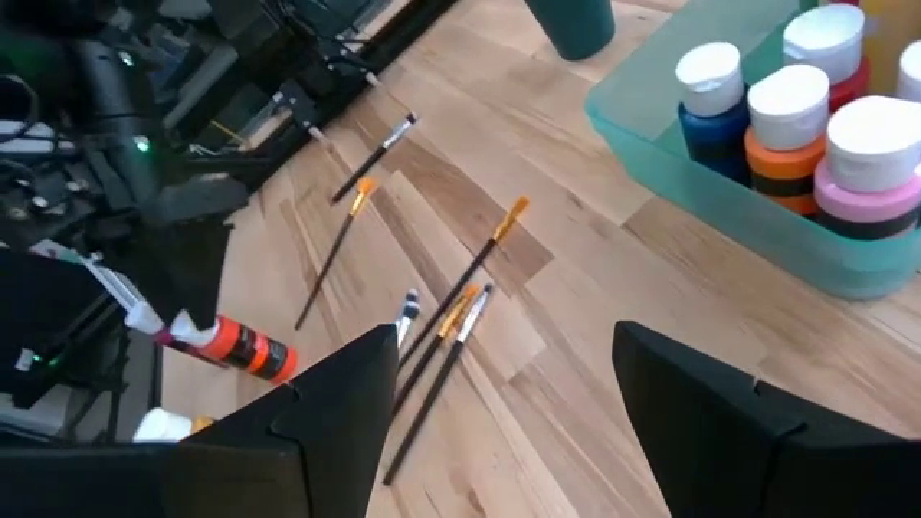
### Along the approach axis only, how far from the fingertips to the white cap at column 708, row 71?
12.6 cm

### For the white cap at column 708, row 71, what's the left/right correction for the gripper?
right: 9.6 cm

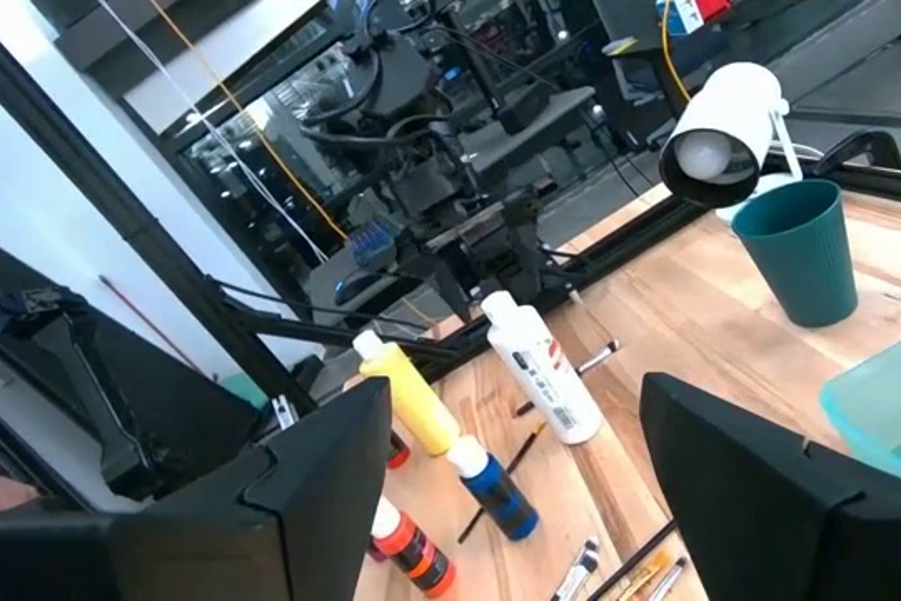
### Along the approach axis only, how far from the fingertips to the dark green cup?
30.8 cm

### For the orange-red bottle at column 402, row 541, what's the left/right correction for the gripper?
left: 6.8 cm

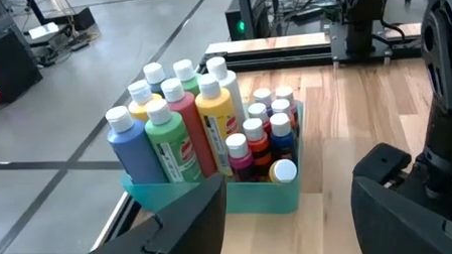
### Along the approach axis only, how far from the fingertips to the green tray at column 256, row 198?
28.1 cm

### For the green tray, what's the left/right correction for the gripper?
left: 1.9 cm

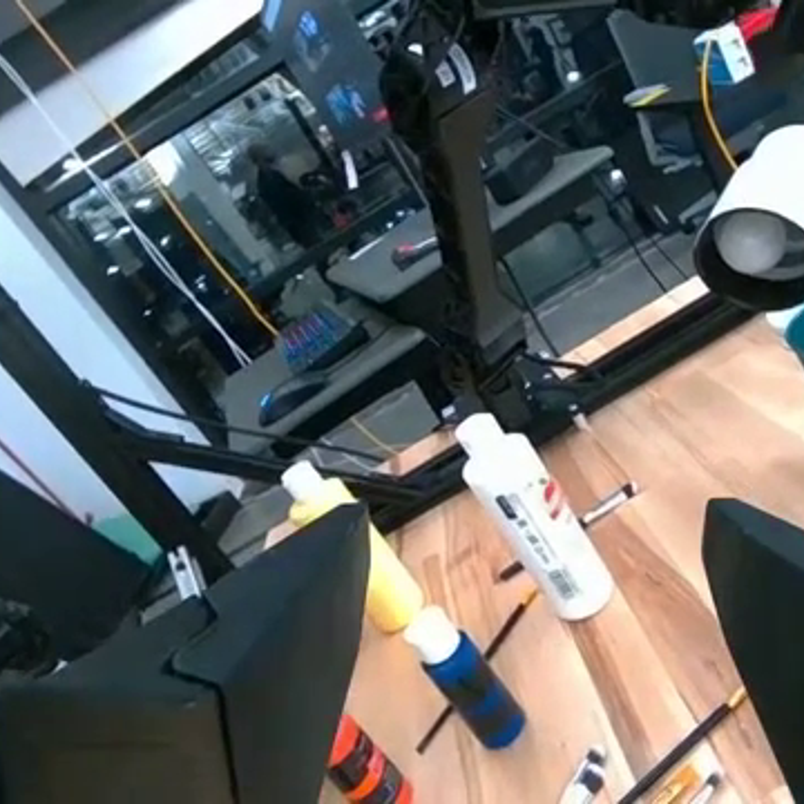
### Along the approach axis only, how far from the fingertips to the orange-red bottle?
23.1 cm

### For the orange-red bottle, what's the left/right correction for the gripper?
left: 8.1 cm

